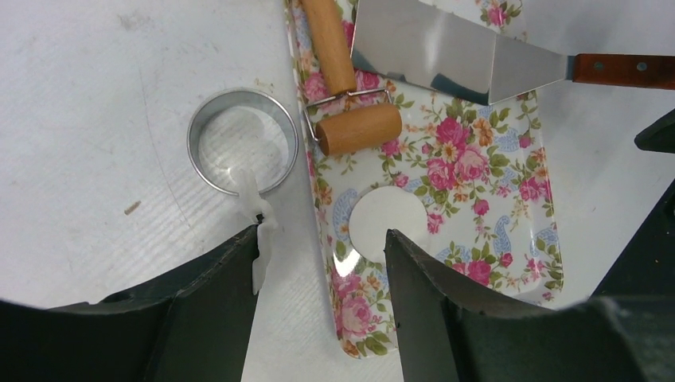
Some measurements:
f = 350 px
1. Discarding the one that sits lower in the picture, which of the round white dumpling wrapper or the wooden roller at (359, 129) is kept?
the wooden roller
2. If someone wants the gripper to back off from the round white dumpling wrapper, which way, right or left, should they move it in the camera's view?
left
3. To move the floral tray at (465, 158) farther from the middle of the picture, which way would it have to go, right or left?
right
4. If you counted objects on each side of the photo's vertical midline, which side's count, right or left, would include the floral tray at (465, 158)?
right
